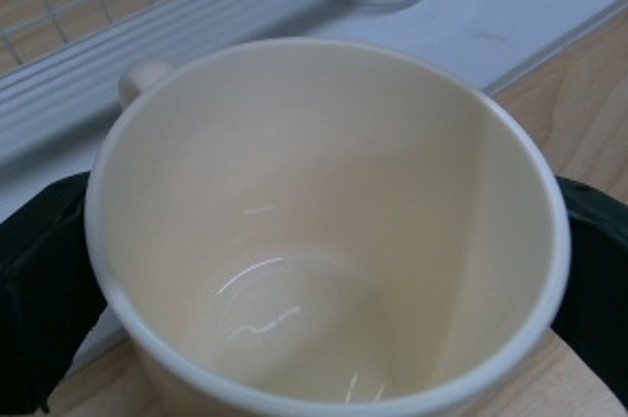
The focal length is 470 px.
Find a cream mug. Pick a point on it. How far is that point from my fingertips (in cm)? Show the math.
Where the fingertips would meet: pixel (304, 196), depth ≈ 11.4 cm
Cream mug: pixel (325, 231), depth ≈ 13.9 cm
Ahead = object depth − fingertip depth = 13.9 − 11.4 = 2.5 cm
Right of the fingertips ≈ 0.9 cm
Down from the fingertips ≈ 1.2 cm
Total distance = √(ahead² + right² + down²) = √(2.5² + 0.9² + 1.2²) = 2.9 cm
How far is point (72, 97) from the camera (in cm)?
21.9
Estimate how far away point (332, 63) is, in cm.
10.2
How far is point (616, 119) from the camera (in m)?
0.213
